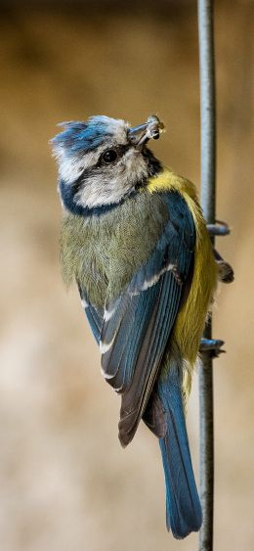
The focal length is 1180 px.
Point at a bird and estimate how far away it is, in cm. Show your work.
Location: (139, 282)
Opposite edges: (106, 117), (189, 531)
Size in pixels = sqrt((189 - 106)^2 + (531 - 117)^2) = 422 px
Physical size: about 11.2 cm
Distance = focal length * physical size / size in pixels = 1180 * 11.2 / 422 = 31.3 cm
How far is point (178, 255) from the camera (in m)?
0.31
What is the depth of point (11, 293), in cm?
40.8
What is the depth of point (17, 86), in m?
0.41
